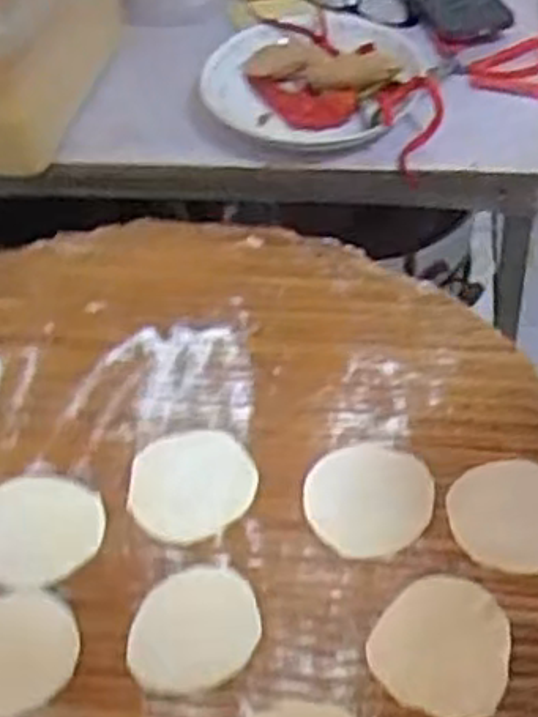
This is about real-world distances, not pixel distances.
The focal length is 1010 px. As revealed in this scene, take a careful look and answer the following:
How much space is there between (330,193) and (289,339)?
30.5cm

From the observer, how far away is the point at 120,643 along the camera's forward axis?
1.693 feet

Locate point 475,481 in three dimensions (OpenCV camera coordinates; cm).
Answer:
(11.6, 6.9, 55.4)

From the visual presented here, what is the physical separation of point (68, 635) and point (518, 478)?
25.2cm

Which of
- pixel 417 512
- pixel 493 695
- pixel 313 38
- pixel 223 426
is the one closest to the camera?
pixel 493 695

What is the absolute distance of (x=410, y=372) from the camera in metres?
0.61

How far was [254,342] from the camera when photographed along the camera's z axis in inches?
24.85

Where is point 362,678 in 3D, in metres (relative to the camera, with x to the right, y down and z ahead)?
(0.046, 0.156, 0.489)

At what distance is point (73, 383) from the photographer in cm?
64.0

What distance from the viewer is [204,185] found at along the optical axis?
0.92 m

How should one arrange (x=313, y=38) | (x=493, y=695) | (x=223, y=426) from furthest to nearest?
1. (x=313, y=38)
2. (x=223, y=426)
3. (x=493, y=695)

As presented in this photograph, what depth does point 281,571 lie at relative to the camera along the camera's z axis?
1.750 feet

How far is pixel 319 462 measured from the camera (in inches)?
22.38

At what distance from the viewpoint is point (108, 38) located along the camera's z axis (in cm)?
100.3

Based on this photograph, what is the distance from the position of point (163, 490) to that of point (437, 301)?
211mm

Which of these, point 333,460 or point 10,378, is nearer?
point 333,460

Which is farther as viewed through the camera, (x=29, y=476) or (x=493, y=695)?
(x=29, y=476)

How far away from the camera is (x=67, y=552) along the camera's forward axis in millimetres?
553

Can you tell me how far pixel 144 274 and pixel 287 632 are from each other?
0.28 meters

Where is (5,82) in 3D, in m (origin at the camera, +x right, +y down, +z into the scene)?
(-0.208, -0.220, 0.829)

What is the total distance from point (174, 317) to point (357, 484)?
18.0 centimetres

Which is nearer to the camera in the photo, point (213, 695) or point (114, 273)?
point (213, 695)

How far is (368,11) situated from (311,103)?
20.2cm
